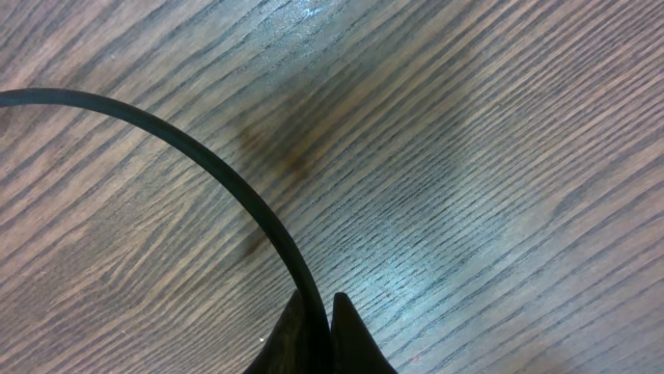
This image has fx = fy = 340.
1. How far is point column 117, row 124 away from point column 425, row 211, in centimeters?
12.3
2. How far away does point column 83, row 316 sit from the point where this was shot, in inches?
6.0
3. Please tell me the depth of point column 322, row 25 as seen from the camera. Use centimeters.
11.4
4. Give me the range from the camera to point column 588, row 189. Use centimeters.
13.4
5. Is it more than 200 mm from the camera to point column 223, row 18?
no
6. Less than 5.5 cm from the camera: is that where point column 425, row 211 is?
no
